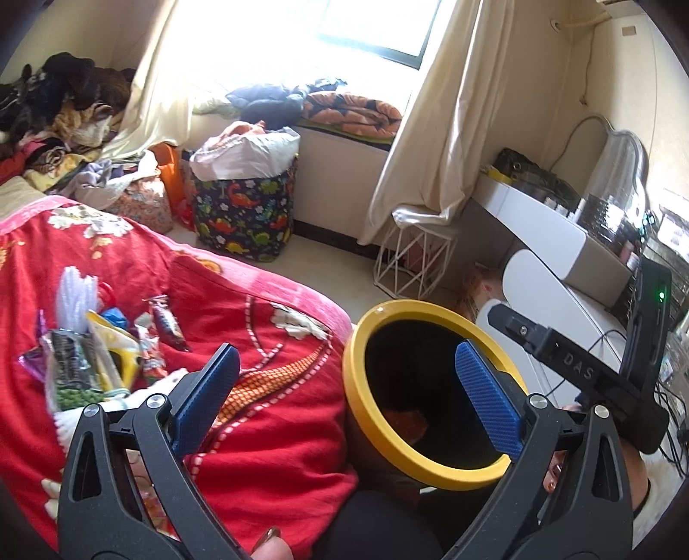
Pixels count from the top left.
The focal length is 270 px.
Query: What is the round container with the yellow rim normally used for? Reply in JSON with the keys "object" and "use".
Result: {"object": "yellow-rimmed bin", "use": "holding trash"}
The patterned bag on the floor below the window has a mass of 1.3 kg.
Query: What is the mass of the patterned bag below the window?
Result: The patterned bag has a mass of 1.3 kg.
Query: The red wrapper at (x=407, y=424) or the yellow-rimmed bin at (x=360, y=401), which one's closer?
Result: the yellow-rimmed bin
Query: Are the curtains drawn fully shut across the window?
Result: No, the curtains are open and daylight is coming in.
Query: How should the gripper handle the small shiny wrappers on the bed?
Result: Pinch gently and lift slowly.
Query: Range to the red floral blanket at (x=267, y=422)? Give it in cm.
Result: 19.6 cm
